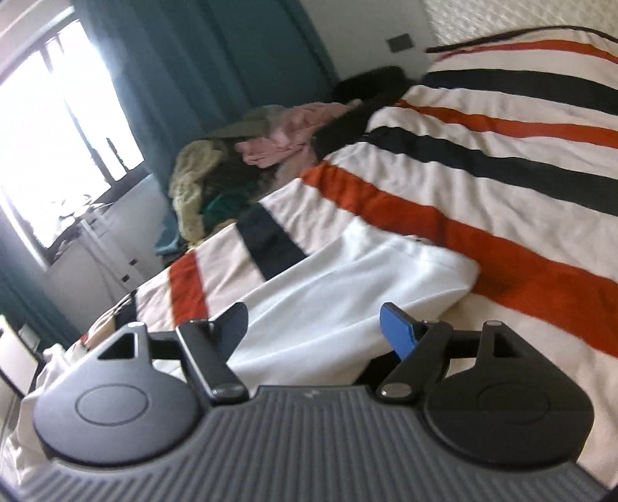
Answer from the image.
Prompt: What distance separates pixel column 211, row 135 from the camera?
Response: Around 1476 millimeters.

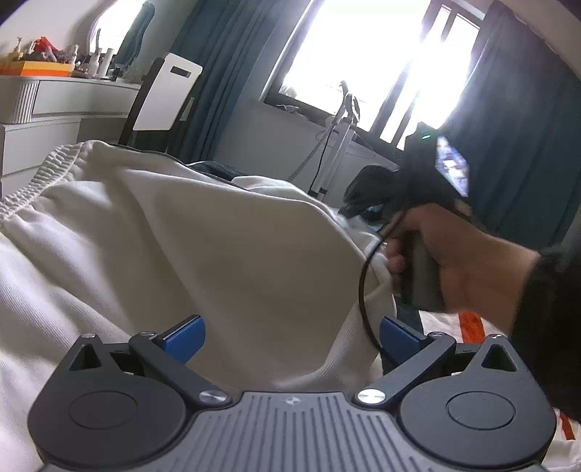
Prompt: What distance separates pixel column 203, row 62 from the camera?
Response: Around 1374 millimeters.

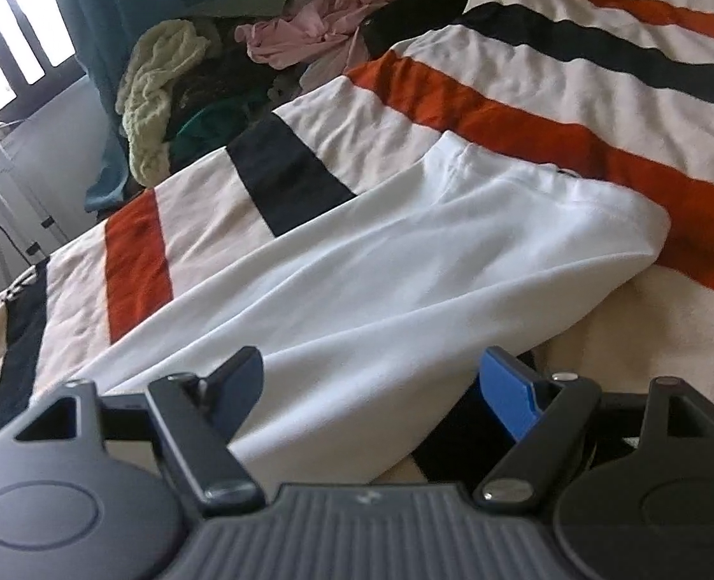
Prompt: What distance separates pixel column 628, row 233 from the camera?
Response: Around 255 millimeters.

